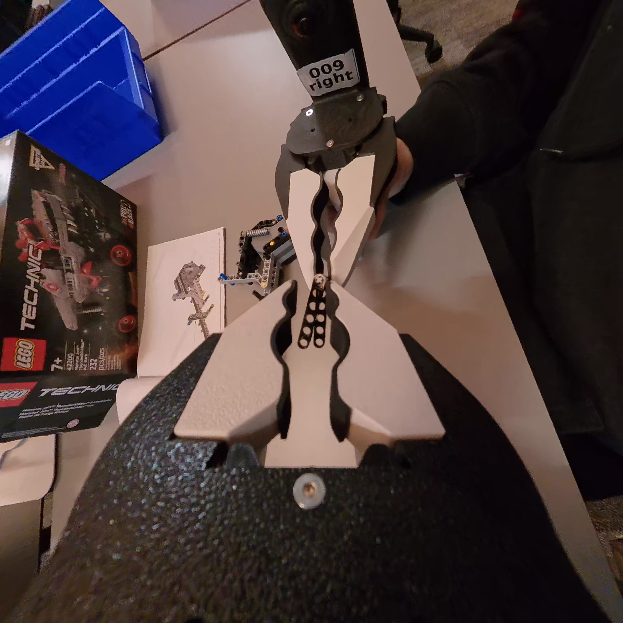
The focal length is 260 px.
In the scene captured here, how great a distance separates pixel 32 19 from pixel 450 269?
36.68 inches

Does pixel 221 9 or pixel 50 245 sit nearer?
pixel 50 245

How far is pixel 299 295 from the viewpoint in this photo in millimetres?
307

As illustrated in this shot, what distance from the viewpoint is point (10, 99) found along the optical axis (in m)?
0.45

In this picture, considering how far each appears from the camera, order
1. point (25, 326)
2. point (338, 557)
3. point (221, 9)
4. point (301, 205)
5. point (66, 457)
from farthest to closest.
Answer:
1. point (221, 9)
2. point (66, 457)
3. point (25, 326)
4. point (301, 205)
5. point (338, 557)

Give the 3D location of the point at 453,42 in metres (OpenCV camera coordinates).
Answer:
(0.625, -1.185, 1.154)

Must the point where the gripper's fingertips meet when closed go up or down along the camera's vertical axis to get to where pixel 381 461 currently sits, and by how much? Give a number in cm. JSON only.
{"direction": "down", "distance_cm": 4.8}

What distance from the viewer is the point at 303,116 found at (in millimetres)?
208

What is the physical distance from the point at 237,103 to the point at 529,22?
350 mm

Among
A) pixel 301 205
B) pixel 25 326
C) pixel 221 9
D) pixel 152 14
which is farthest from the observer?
pixel 152 14

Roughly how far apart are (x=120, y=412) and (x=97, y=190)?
0.29 meters

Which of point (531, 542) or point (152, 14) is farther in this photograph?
point (152, 14)

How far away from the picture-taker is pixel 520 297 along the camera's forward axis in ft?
0.82

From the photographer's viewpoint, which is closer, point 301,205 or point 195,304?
point 301,205

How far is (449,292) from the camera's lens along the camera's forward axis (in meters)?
0.26

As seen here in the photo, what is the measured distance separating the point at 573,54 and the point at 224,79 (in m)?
0.43

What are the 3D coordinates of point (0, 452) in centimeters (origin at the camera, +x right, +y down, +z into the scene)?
(-44.9, 20.3, 37.7)

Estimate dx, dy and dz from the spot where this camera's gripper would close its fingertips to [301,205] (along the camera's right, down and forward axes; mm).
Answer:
(-7, -62, 36)

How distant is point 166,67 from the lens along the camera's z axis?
0.46m

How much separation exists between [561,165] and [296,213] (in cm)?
19.3

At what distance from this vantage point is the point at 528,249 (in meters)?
0.25

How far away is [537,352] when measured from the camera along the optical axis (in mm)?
238

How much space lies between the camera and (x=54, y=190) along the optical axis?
0.977ft

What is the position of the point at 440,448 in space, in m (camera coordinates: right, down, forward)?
(0.030, 0.032, 0.061)

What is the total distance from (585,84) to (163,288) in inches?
17.32

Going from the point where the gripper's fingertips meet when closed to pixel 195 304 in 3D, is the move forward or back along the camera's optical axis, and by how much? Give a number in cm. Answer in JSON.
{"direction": "forward", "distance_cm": 18.9}

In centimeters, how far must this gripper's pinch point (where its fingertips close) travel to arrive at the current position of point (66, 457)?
44.0
